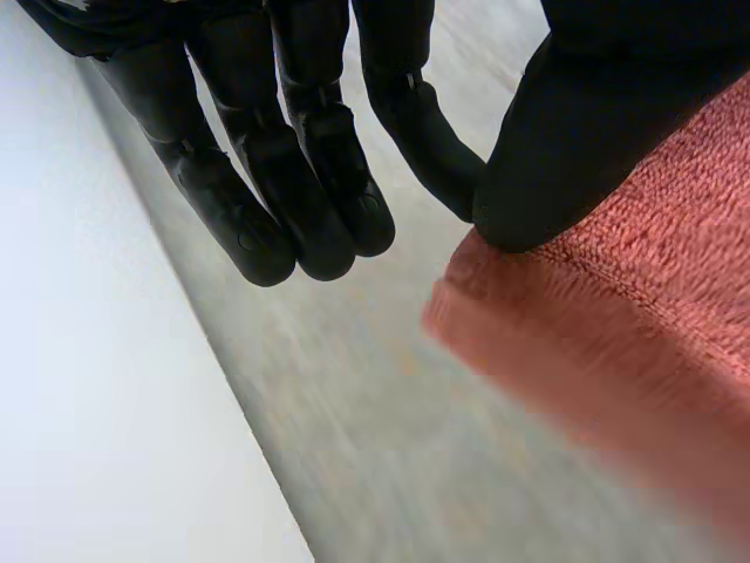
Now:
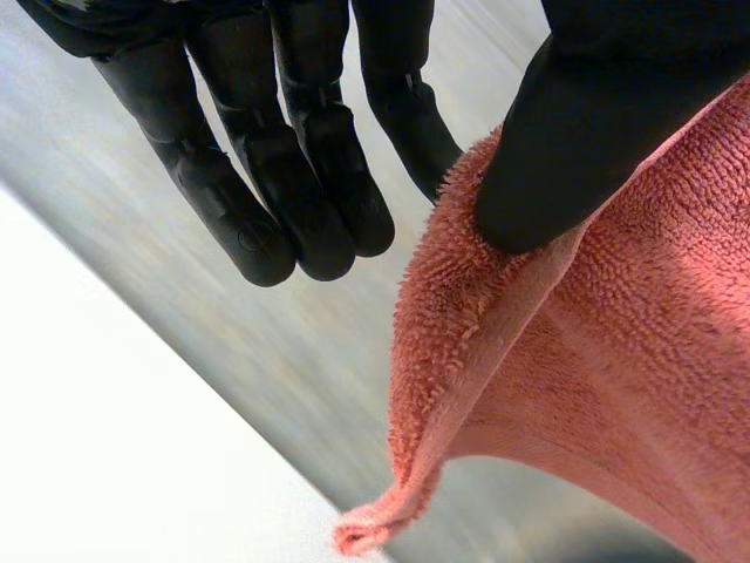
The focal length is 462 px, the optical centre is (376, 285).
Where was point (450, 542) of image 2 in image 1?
out of view
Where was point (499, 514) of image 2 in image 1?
out of view
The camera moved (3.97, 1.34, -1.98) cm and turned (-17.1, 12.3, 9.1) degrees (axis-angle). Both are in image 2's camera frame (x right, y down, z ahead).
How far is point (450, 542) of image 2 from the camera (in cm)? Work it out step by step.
In image 1: out of view, so can't triangulate
Depth ≈ 60.3 cm
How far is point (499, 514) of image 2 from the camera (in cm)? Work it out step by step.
In image 1: out of view, so can't triangulate
Depth ≈ 59.1 cm
